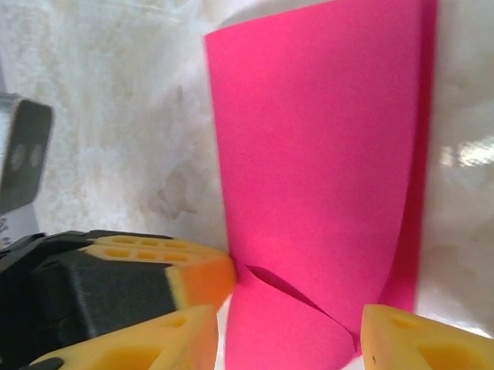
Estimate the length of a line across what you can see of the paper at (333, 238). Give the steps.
Real size ~ 12.5 cm
Opposite edges: (319, 5), (341, 367)
Size in pixels = sqrt((341 - 319)**2 + (367 - 5)**2) = 363 px
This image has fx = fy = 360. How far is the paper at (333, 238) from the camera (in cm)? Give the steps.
Depth = focal length * real size / size in pixels = 360 * 12.5 / 363 = 12.4 cm
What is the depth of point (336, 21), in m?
0.107
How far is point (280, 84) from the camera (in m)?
0.128
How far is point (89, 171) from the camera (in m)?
0.312
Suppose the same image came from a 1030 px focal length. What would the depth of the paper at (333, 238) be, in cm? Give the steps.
Depth = focal length * real size / size in pixels = 1030 * 12.5 / 363 = 35.5 cm
